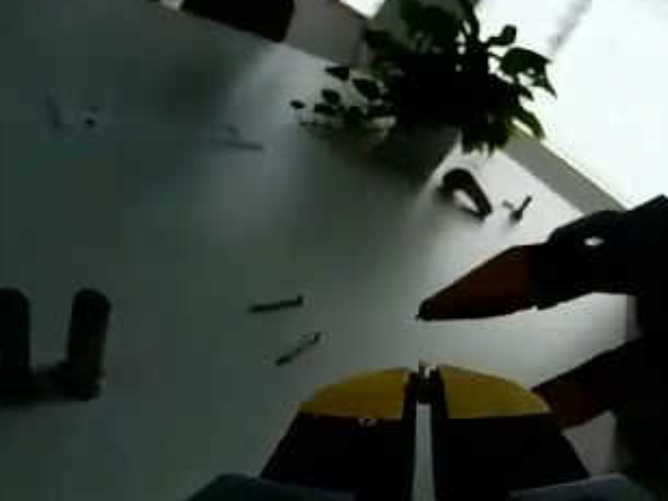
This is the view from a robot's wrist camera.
Work out how far the spot at (352, 252) is from the camera's viewpoint. The spot at (352, 252) is at a depth of 1.7 ft.
Work out how far the spot at (573, 183) is from the camera's viewpoint. The spot at (573, 183) is at a depth of 7.2 ft.
Work out how far the spot at (187, 437) is from the camera's viewpoint. The spot at (187, 437) is at a depth of 0.8 ft.
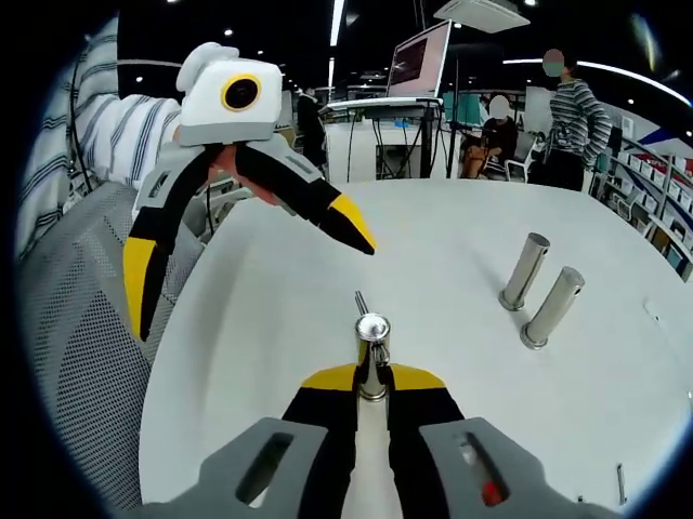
Work out how far the spot at (208, 401) is from the camera's viewpoint. The spot at (208, 401) is at a depth of 0.3 ft.
Work out how far the spot at (401, 234) is from the camera's viewpoint. The spot at (401, 234) is at a depth of 0.9 ft.
Work out how far the spot at (374, 150) is from the camera's viewpoint. The spot at (374, 150) is at a depth of 5.7 ft.
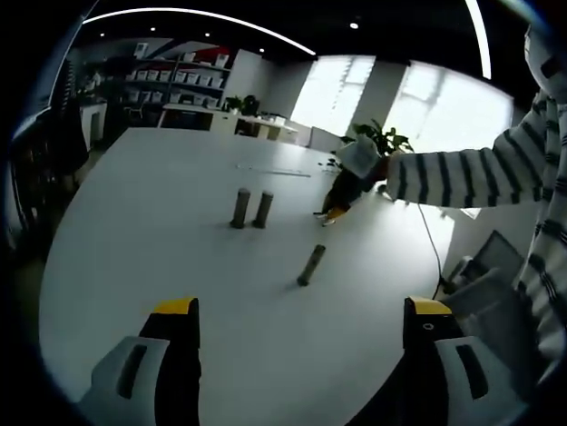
Work out how far the spot at (353, 329) is from the camera's viewpoint. The spot at (353, 329) is at a depth of 0.7 ft.
Work out how far the spot at (314, 80) is from the camera's viewpoint. The spot at (314, 80) is at a depth of 11.6 ft.
Work out how far the spot at (166, 304) is from the camera's viewpoint. The spot at (166, 304) is at a depth of 0.3 ft.
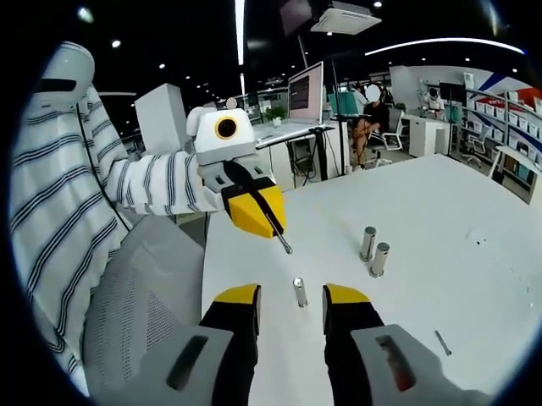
Work out how far the spot at (432, 201) is from the camera's viewpoint. The spot at (432, 201) is at a depth of 1.3 ft.
Work out how far the spot at (155, 286) is from the camera's viewpoint. The spot at (155, 286) is at a depth of 0.8 ft.
Work out how far the spot at (369, 249) is from the camera's viewpoint. The spot at (369, 249) is at a depth of 0.9 ft.
